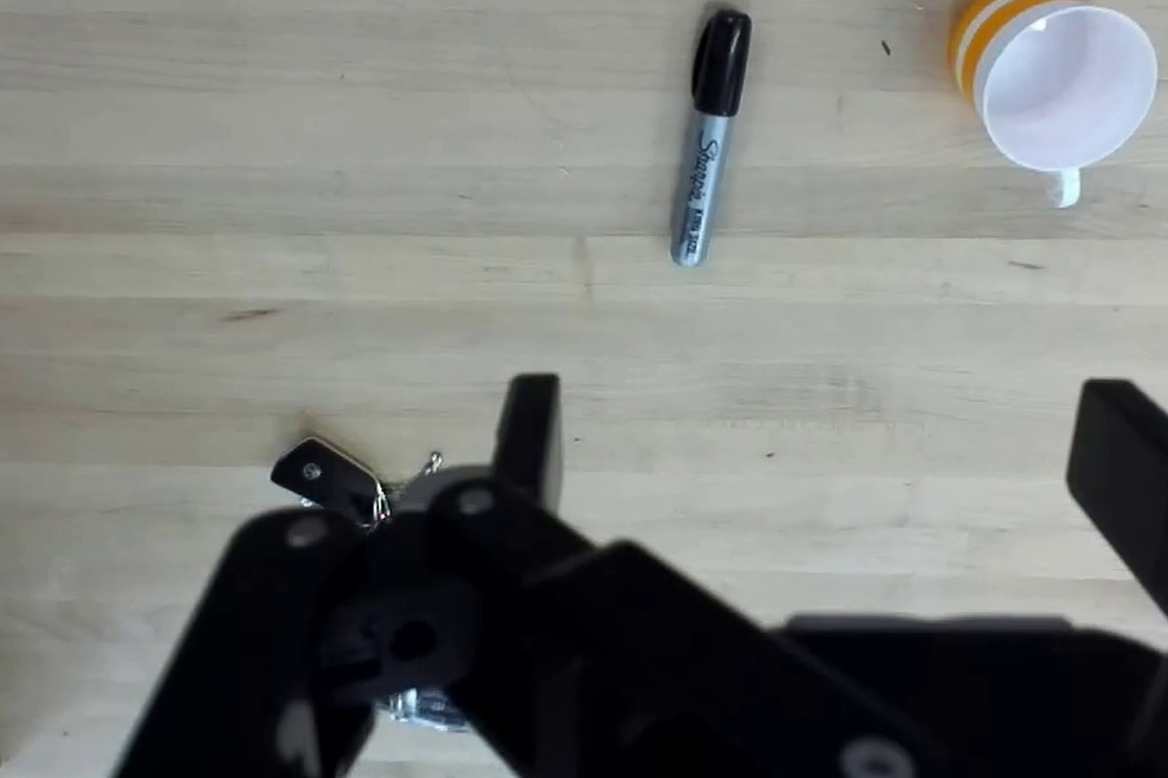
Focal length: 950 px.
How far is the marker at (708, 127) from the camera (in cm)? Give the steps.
Physical span ≈ 14.1 cm
Edge pixels: (685, 266), (729, 9)
Span in pixels = sqrt((729 - 685)^2 + (266 - 9)^2) = 261 px
Distance = focal length * physical span / span in pixels = 950 * 14.1 / 261 = 51.3 cm
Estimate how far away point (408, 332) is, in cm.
58.1
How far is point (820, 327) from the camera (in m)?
0.568
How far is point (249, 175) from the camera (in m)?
0.535
